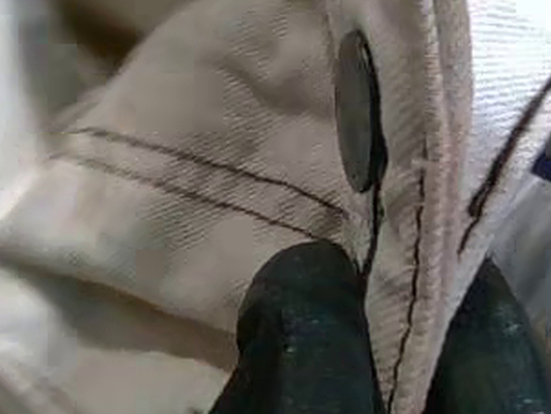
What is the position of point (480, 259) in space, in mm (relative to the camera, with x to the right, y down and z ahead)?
(18, 5, 64)

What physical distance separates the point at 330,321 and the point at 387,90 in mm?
22

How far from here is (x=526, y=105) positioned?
6.8 centimetres

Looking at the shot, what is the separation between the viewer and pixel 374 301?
68mm

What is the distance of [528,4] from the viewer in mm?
82

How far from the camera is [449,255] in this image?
6.3cm

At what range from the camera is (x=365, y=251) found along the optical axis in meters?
0.070

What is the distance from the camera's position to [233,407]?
6.4 cm

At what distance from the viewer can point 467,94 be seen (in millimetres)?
63

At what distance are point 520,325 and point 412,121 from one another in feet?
0.065

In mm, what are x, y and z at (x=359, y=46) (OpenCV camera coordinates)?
(9, -16, 75)

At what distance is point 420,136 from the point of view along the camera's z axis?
64mm

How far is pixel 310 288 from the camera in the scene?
0.073 meters

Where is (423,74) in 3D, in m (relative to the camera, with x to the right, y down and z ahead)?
(0.013, -0.012, 0.064)
